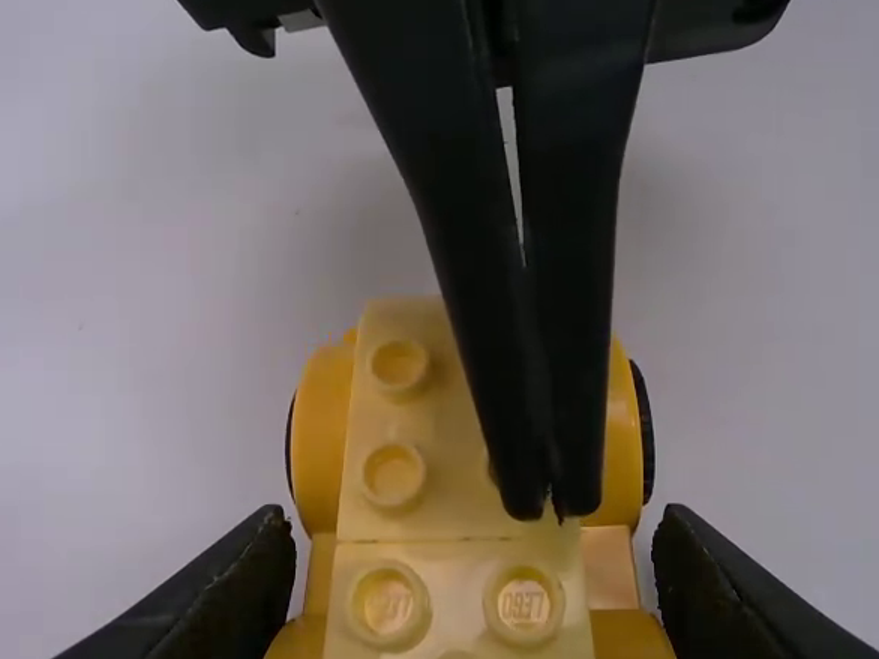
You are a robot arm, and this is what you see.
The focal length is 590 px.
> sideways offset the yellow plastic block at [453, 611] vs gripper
2 mm to the left
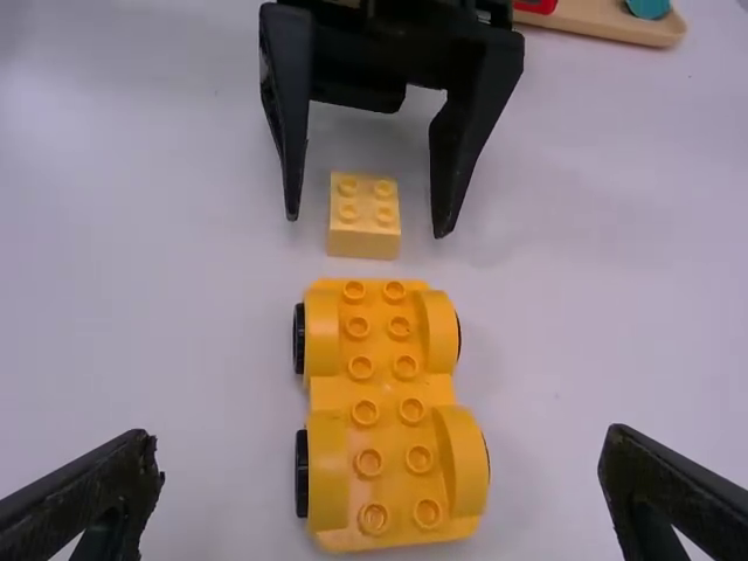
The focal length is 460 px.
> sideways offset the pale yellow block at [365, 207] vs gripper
6 mm to the left
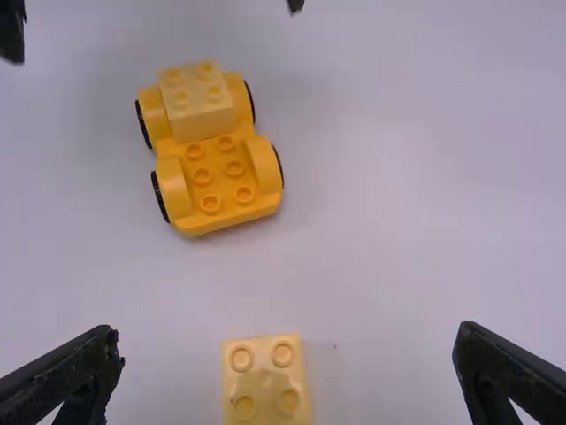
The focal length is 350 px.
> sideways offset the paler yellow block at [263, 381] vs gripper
8 mm to the left
